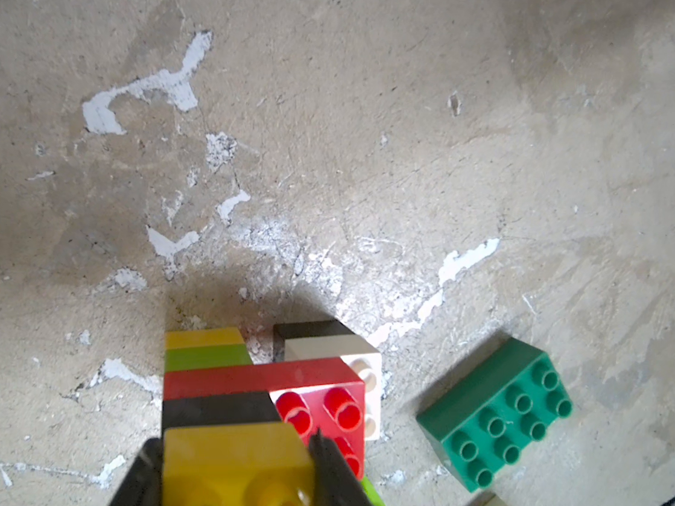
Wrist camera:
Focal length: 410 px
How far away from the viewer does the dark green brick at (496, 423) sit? About 20.9 cm.
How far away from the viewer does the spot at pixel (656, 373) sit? About 27.5 cm.
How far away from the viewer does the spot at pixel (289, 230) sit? About 17.9 cm.
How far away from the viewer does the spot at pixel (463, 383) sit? About 22.1 cm.
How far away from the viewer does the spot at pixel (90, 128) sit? About 14.1 cm.
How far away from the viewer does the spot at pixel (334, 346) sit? About 16.4 cm.
